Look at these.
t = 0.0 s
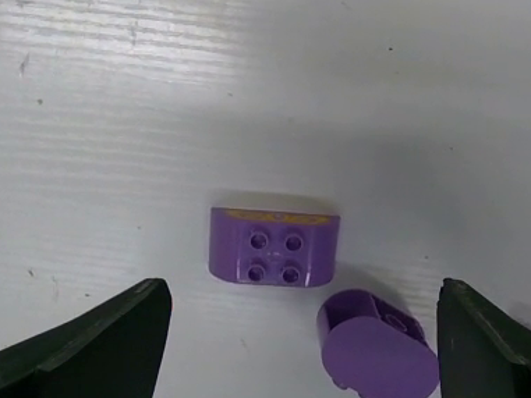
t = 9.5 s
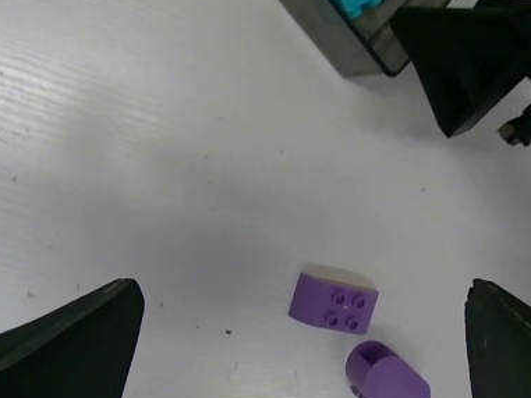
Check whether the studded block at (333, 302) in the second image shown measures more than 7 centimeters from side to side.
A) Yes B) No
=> B
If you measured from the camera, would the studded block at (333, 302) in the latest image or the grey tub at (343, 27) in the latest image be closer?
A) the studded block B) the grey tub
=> B
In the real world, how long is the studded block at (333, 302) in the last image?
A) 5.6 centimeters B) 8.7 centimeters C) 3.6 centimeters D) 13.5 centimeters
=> A
